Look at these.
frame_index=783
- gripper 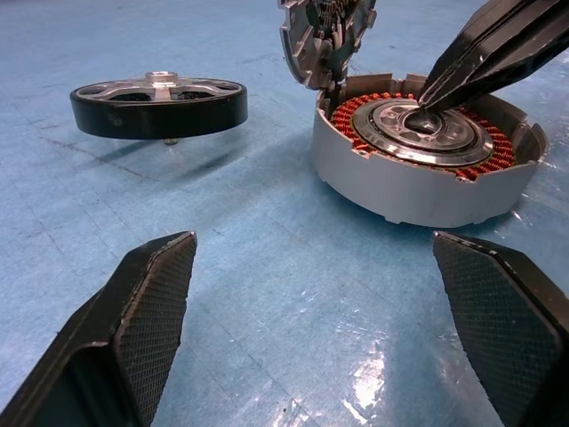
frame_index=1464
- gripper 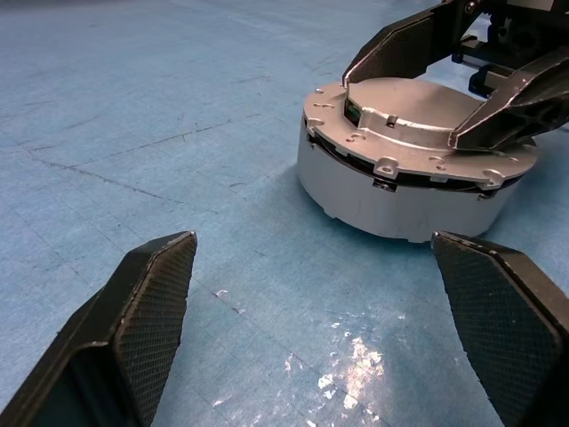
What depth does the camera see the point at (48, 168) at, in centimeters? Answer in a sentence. Measured from the camera, the point at (48, 168) is 15.9 cm away.
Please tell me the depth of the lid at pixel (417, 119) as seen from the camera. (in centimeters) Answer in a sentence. The z-distance from the camera to the lid at pixel (417, 119) is 12.5 cm.
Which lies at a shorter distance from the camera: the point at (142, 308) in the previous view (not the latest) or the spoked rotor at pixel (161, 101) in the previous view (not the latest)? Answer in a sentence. Depth-wise, of the point at (142, 308) in the previous view (not the latest) and the spoked rotor at pixel (161, 101) in the previous view (not the latest), the nearer is the point at (142, 308) in the previous view (not the latest).
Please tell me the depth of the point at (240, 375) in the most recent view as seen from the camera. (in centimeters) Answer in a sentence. The point at (240, 375) in the most recent view has a depth from the camera of 9.6 cm.
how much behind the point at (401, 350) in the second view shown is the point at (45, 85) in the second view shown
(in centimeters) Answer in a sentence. The depth offset of the point at (45, 85) in the second view shown relative to the point at (401, 350) in the second view shown is 12.1 cm.
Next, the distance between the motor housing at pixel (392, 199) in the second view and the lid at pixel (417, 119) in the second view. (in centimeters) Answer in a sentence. As the crow flies, the motor housing at pixel (392, 199) in the second view to the lid at pixel (417, 119) in the second view is 3.1 cm.
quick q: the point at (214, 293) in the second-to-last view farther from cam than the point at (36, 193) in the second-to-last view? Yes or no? no
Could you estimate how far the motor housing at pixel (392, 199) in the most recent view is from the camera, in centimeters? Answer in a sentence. The depth of the motor housing at pixel (392, 199) in the most recent view is 12.0 cm.
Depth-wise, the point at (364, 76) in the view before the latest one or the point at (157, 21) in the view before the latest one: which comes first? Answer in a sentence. Of the two, the point at (364, 76) in the view before the latest one and the point at (157, 21) in the view before the latest one, the one nearest the camera is the point at (364, 76) in the view before the latest one.
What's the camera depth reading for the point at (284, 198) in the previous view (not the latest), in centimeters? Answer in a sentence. In camera coordinates, the point at (284, 198) in the previous view (not the latest) has a depth of 15.3 cm.
